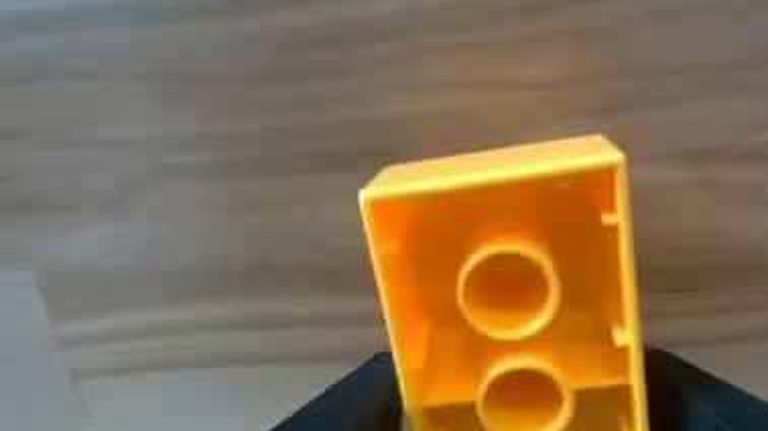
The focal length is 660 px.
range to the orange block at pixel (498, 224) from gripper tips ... 0.032 meters
